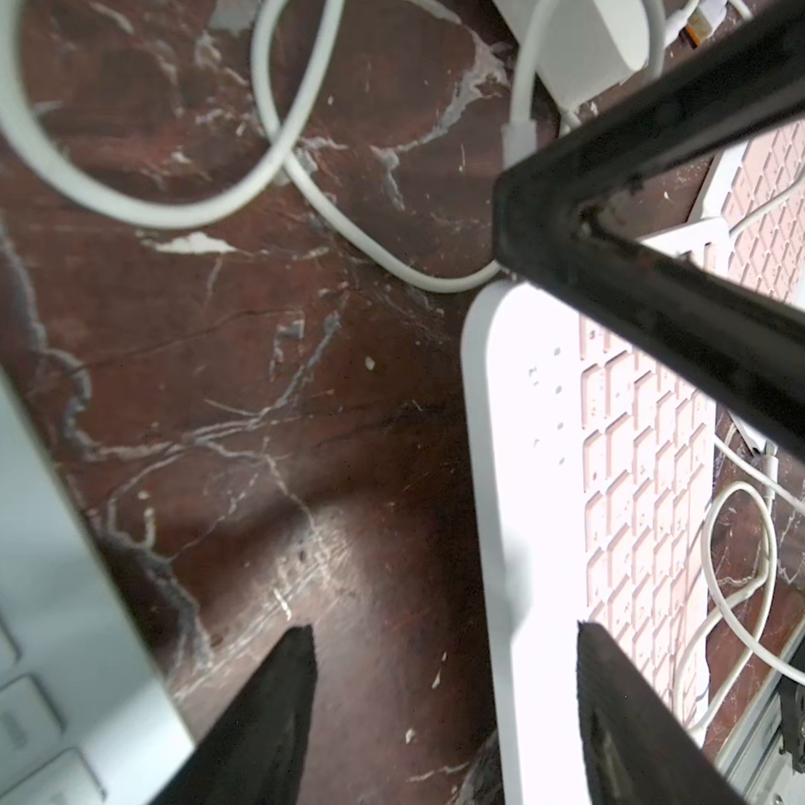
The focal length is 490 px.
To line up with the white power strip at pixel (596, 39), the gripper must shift right.
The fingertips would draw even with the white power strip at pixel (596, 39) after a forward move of 0.097 m.
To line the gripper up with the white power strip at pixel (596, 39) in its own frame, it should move 0.043 m to the right and 0.103 m up.
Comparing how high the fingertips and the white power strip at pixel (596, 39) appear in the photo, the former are lower.
